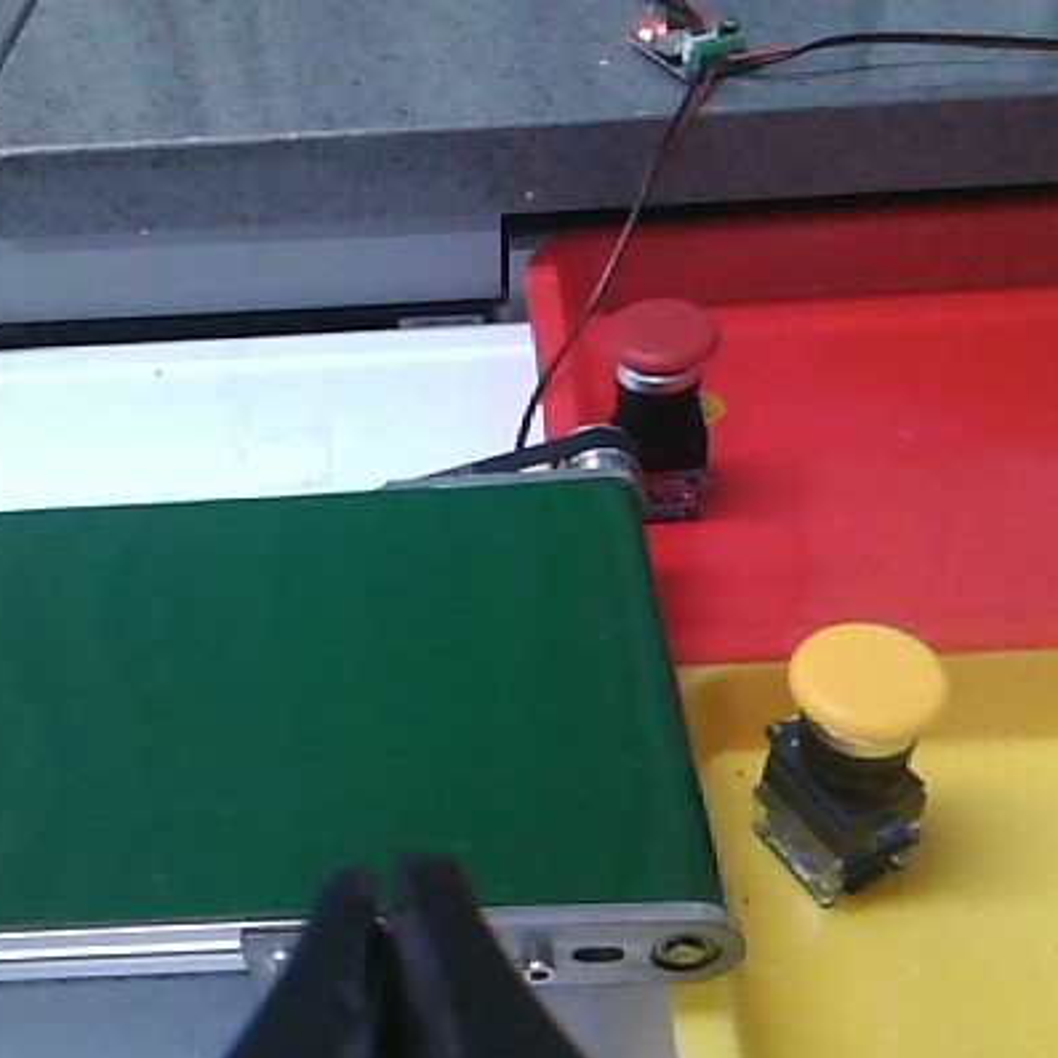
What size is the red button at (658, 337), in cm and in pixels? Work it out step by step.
Physical span ≈ 3.5 cm
Edges: (608, 337), (718, 337)
Apparent span = 718 - 608 = 110 px
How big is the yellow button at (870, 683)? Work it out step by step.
Physical span ≈ 3.6 cm
Edges: (813, 634), (922, 729)
Apparent span = √((922 - 813)² + (729 - 634)²) = 145 px
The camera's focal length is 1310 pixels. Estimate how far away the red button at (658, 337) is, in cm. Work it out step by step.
Depth = focal length · physical span / apparent span = 1310 · 3.5 / 110 = 41.7 cm
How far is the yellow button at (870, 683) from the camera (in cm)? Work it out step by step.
Depth = focal length · physical span / apparent span = 1310 · 3.6 / 145 = 32.5 cm
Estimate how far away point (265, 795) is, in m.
0.327
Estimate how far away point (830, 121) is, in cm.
51.0
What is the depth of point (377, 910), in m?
0.102
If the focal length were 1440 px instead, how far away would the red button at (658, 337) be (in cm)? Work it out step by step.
Depth = focal length · physical span / apparent span = 1440 · 3.5 / 110 = 45.8 cm
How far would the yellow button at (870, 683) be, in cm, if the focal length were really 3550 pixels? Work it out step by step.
Depth = focal length · physical span / apparent span = 3550 · 3.6 / 145 = 88.1 cm
